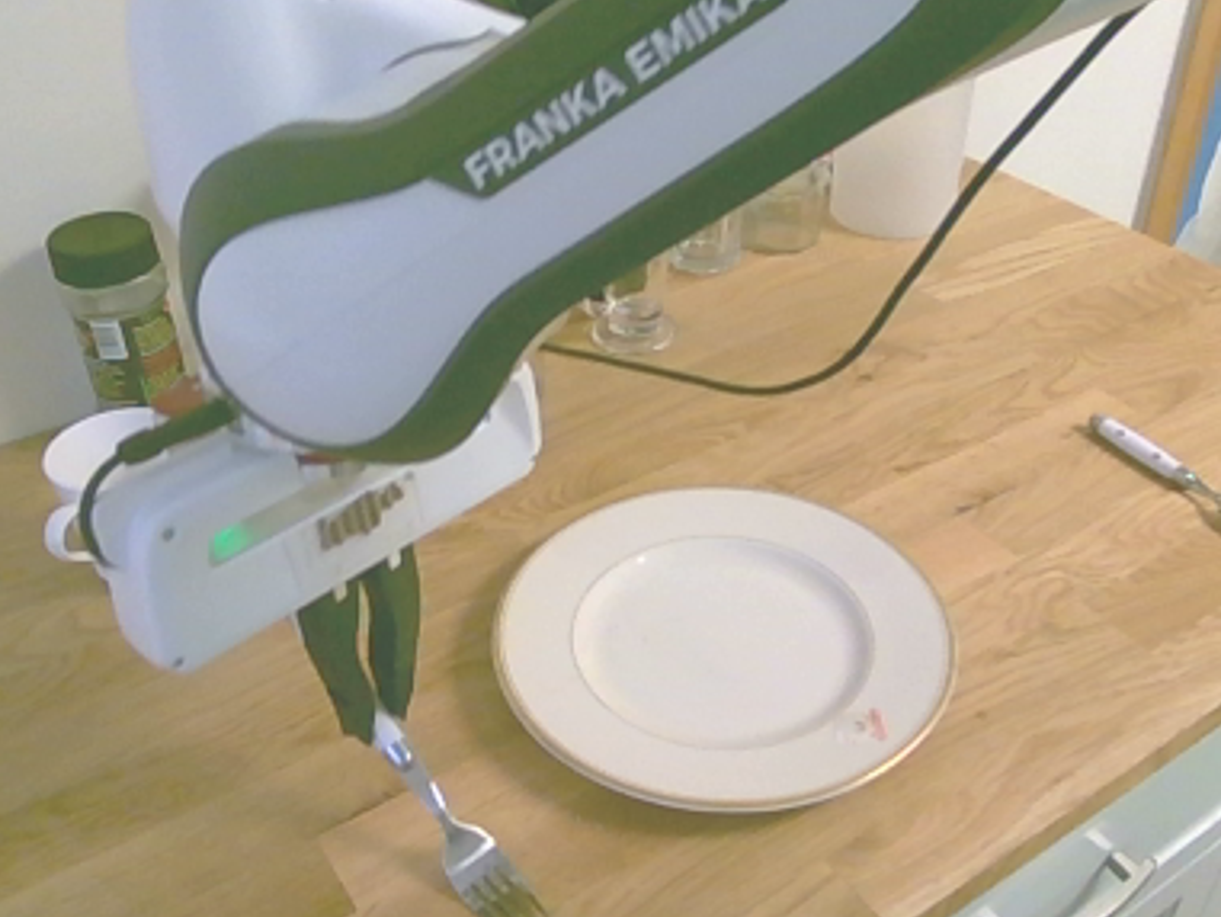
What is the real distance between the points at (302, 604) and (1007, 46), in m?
0.365
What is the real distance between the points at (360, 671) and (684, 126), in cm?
35.1
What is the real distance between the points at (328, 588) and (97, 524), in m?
0.108
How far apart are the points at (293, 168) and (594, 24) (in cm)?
8.8
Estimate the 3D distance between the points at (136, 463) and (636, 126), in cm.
25.2
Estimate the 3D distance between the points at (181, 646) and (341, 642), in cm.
8.5
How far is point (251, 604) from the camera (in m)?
0.496
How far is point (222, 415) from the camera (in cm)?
47.0
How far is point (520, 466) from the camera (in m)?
0.581
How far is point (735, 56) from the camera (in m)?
0.274
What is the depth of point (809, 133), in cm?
27.9
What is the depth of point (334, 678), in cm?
56.9
